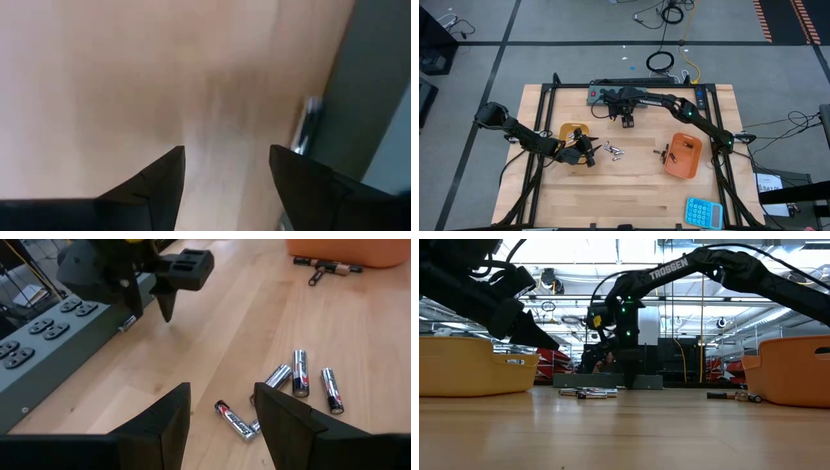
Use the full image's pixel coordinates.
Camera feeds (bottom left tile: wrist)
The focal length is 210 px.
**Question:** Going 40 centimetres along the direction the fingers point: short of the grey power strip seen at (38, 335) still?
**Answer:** no

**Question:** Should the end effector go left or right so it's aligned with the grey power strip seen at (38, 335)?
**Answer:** left

